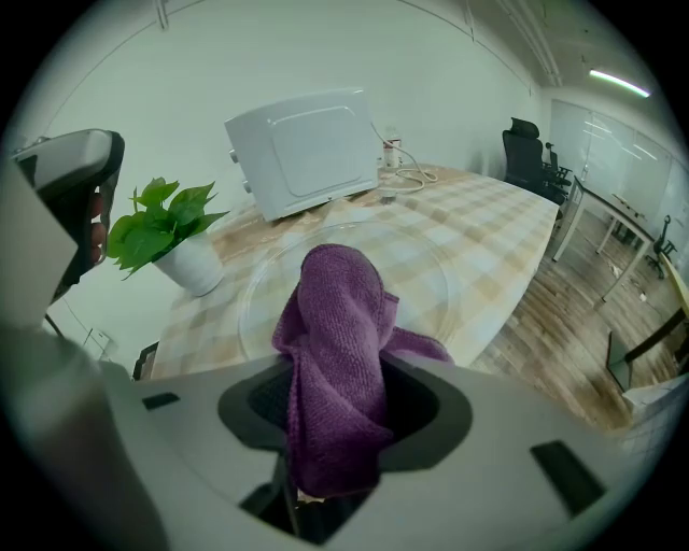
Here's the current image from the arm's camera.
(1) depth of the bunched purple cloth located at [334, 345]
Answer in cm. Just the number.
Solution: 8.0
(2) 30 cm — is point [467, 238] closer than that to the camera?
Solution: yes
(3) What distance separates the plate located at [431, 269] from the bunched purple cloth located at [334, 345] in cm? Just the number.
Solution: 15.1
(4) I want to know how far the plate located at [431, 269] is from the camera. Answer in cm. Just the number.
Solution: 17.7
